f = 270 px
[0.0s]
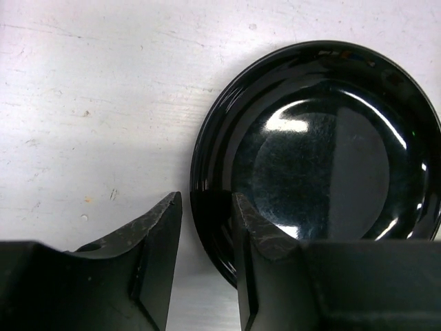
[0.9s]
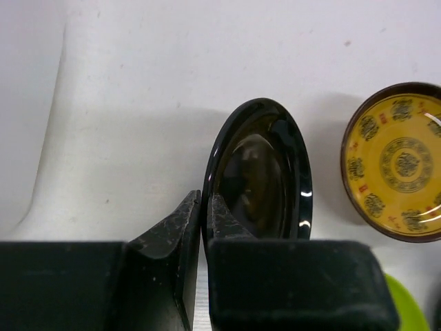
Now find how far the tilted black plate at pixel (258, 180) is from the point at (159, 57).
approximately 17.9 cm

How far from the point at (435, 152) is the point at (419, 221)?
approximately 6.8 cm

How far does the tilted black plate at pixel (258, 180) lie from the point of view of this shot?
approximately 18.8 cm

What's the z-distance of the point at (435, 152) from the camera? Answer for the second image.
approximately 25.5 cm

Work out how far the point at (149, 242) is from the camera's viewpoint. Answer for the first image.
approximately 8.7 cm

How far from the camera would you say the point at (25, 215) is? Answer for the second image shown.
approximately 22.0 cm

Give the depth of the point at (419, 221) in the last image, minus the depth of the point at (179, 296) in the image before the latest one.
9.4 cm

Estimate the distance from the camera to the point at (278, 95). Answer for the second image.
approximately 30.8 cm

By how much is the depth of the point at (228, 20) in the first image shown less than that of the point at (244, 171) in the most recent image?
3.3 cm

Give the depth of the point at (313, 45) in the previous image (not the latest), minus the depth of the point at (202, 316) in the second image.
-9.4 cm

